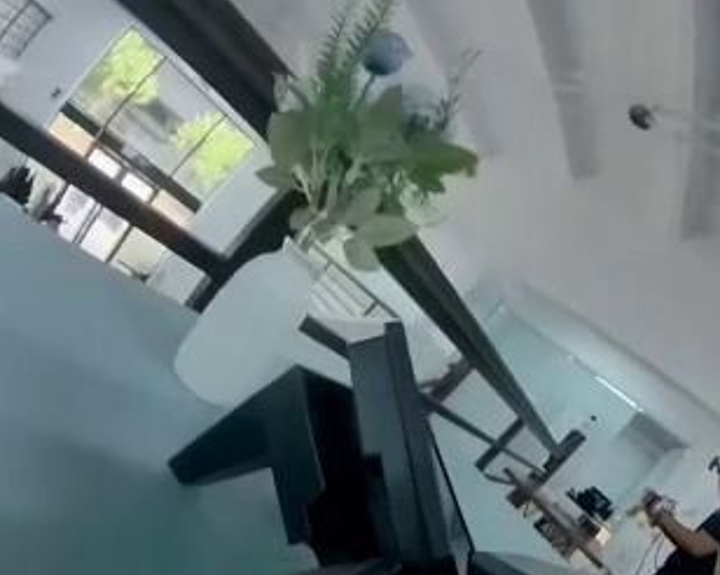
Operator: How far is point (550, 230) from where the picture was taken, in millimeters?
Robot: Approximately 3765mm.
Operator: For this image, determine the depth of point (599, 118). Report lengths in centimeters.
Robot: Its depth is about 290.9cm.
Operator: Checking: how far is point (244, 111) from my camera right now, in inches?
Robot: Around 16.6in.
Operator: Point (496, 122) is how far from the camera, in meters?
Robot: I'd estimate 4.290m.
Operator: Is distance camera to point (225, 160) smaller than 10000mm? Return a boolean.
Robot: true
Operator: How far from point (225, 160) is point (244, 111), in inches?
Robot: Around 275.0in, point to point.
